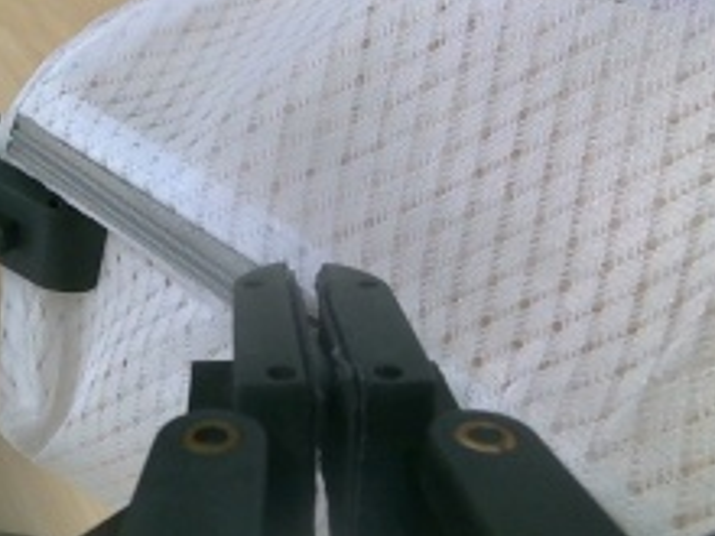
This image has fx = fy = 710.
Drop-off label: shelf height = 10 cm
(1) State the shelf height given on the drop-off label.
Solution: 10 cm
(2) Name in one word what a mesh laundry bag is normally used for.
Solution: washing
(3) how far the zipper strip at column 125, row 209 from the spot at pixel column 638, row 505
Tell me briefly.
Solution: ~102 mm
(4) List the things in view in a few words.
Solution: white mesh fabric with grey strip, black gripper, black piece at left, wooden surface
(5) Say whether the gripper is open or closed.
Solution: closed
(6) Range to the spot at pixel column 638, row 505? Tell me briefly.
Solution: 122 mm or so.
